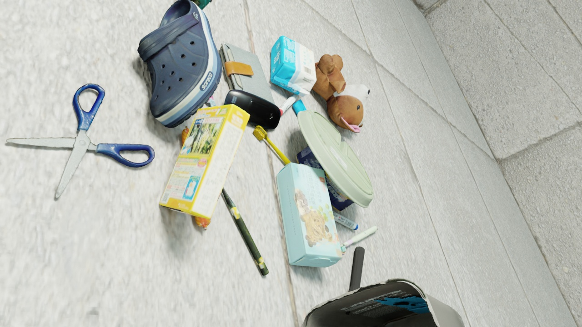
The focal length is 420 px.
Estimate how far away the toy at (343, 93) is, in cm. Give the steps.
Opposite edges: (315, 63), (363, 117)
Real span across the view: about 17.8 cm
Apparent span = sqrt((363 - 315)^2 + (117 - 63)^2) = 72 px
Distance from the camera = focal length * real span / apparent span = 420 * 17.8 / 72 = 103.8 cm
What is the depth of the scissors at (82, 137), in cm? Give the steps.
Opposite edges: (14, 143), (98, 84)
Real span across the view: about 12.1 cm
Apparent span = sqrt((98 - 14)^2 + (143 - 84)^2) = 103 px
Distance from the camera = focal length * real span / apparent span = 420 * 12.1 / 103 = 49.3 cm
